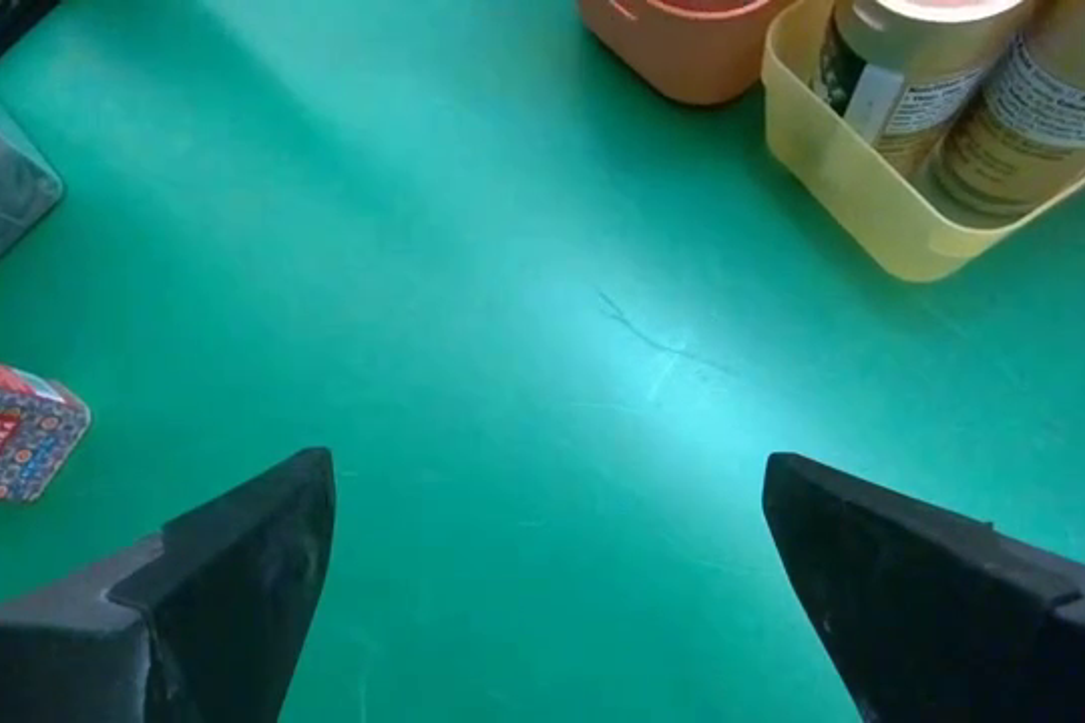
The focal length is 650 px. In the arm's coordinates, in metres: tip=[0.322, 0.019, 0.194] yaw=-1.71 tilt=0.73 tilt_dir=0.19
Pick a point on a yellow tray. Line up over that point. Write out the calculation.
Yellow tray: pixel (921, 244)
Spot straight below the gripper: (645, 541)
Gap right in the picture ≈ 0.117 m
Gap up in the picture ≈ 0.109 m
Picture right, in the arm's axes = (cos(yaw), sin(yaw)) = (cos(-1.71), sin(-1.71)) = (-0.139, -0.990)
Picture up, in the arm's axes = (-sin(yaw), cos(yaw)) = (0.990, -0.139)
Move = gap right × picture right + gap up × picture up = 0.117 × (-0.139, -0.990) + 0.109 × (0.990, -0.139) = (0.092, -0.131) m
New position = tip + move = (0.322, 0.019) + (0.092, -0.131) = (0.414, -0.112) m
Length of the move = √(0.092² + (-0.131)²) = 0.160 m
Lined up before the move (within 0.02 m)? 0.160 ≥ 0.02, so no
